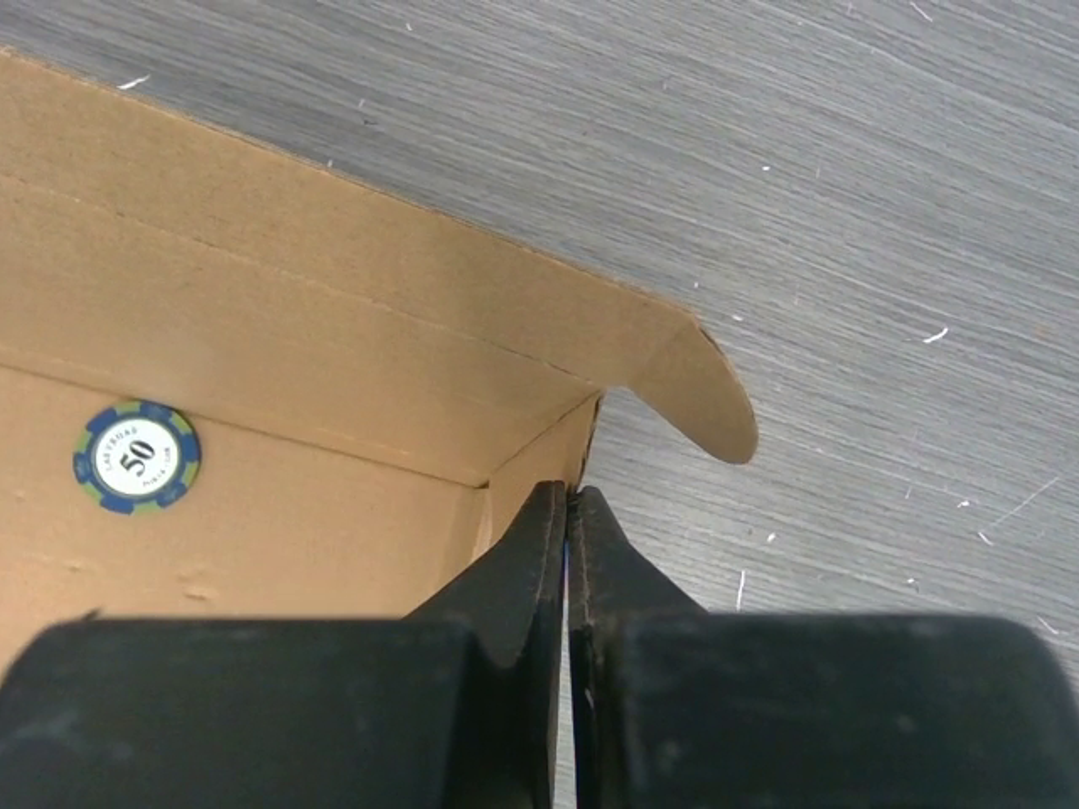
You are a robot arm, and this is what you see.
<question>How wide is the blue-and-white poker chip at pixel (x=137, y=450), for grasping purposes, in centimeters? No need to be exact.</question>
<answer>~4 centimeters.</answer>
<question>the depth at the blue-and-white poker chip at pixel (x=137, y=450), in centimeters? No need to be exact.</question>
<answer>~25 centimeters.</answer>
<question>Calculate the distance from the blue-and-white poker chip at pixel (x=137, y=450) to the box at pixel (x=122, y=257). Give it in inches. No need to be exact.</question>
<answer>~5 inches.</answer>
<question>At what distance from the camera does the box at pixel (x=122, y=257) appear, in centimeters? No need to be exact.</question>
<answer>~14 centimeters.</answer>
